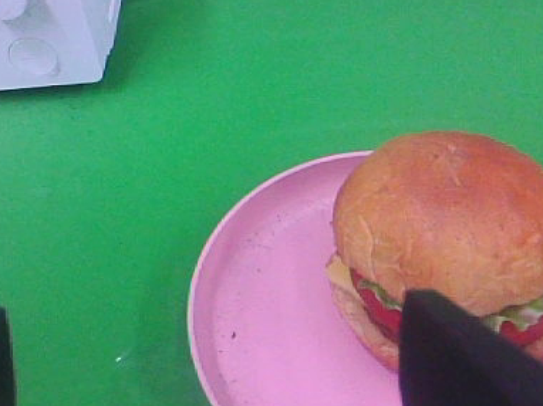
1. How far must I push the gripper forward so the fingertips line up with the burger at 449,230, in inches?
about 6.5 inches
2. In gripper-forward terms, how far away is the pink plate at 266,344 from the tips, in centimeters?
about 22.1 centimeters
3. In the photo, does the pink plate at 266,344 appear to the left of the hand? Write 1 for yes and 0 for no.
0
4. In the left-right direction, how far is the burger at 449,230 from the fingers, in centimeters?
11.0 centimeters to the right
